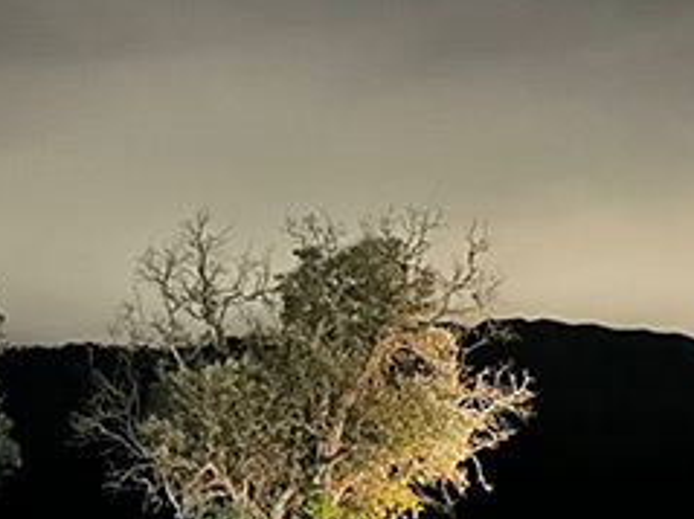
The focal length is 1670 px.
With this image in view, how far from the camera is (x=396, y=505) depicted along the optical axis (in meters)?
29.3

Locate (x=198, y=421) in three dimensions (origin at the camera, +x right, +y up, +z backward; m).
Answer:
(-2.61, -2.86, -29.51)

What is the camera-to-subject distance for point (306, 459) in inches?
1176

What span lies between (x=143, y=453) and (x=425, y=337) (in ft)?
17.5

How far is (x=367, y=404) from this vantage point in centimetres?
2918

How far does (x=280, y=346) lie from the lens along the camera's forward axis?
2977cm

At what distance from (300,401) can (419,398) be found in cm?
206

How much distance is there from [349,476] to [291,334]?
2.76 m

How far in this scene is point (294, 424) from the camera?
96.0 feet

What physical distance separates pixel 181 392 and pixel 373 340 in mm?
3533

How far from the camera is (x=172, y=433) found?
1149 inches

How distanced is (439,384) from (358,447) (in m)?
1.79

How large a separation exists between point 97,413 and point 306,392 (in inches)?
178

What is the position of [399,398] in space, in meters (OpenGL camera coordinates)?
(0.90, -2.40, -28.99)

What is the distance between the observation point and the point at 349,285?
29589 millimetres

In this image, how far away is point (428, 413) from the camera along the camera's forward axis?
2886cm

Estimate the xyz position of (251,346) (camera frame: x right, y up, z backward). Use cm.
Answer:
(-173, -158, -3030)

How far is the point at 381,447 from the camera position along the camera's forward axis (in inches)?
1132
